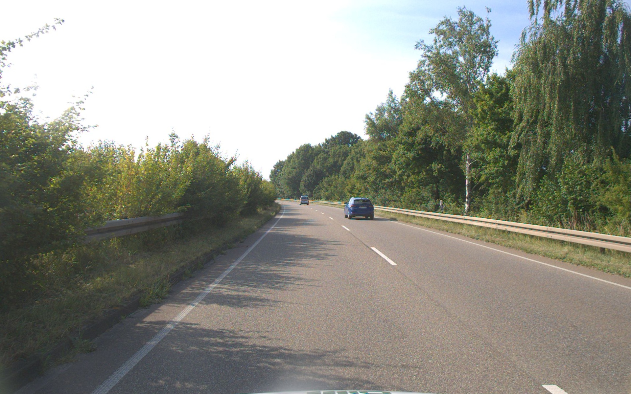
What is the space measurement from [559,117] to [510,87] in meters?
2.64

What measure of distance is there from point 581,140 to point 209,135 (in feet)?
48.7

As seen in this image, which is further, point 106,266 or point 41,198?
point 106,266

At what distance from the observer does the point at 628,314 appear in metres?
7.16

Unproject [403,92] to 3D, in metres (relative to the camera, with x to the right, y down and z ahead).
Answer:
(5.28, -6.20, 33.88)

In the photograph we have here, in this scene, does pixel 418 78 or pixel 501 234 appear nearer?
pixel 501 234

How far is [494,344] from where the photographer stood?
5554mm

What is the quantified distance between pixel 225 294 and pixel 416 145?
31.1 m

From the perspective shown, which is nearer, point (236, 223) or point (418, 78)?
point (236, 223)

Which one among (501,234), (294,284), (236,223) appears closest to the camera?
(294,284)

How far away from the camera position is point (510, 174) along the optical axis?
2568 centimetres

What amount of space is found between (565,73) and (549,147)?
10.4ft

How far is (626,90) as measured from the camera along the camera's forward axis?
20065 mm

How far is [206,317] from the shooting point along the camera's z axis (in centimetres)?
673

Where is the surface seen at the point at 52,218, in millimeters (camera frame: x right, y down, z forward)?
(-2937, 262, 5803)

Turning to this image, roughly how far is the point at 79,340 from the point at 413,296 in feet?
16.0

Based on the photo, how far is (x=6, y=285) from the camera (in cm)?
580

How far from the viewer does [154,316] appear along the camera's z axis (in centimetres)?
683

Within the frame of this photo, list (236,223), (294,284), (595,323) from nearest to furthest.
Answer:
1. (595,323)
2. (294,284)
3. (236,223)

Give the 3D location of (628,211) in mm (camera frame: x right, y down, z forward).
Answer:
(9590, 539, 16532)

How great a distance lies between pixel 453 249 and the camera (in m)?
15.8

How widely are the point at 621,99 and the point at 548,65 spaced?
3370mm

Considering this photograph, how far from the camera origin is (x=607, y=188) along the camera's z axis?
62.7ft
